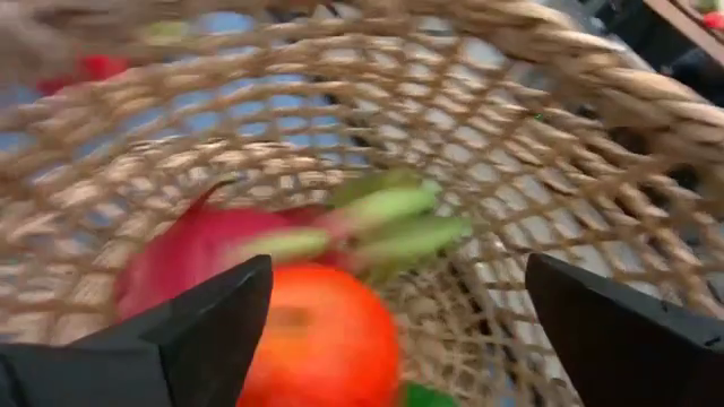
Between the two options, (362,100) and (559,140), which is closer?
(559,140)

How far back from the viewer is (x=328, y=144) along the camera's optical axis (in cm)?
27.7

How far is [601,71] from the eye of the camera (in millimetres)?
126

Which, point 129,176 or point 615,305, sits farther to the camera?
point 129,176

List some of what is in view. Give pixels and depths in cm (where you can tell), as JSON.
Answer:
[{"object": "red apple", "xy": [322, 339]}, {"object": "pink dragon fruit", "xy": [187, 254], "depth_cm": 18.1}]

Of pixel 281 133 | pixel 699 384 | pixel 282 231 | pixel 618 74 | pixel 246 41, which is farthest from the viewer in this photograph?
pixel 281 133

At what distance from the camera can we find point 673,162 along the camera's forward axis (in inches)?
5.41

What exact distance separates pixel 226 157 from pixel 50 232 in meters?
0.106

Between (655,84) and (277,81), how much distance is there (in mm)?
179

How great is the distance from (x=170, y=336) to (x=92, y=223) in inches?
7.20

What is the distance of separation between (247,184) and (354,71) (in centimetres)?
12.5

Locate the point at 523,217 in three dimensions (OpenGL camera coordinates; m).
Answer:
(0.107, -0.008, -0.246)

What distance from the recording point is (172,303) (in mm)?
73

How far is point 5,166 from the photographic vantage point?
0.149 m

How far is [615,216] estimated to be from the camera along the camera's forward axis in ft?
0.624

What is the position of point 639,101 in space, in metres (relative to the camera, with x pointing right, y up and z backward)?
(0.095, 0.036, -0.125)

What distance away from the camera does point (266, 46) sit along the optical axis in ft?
0.585

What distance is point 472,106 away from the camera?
0.209 m
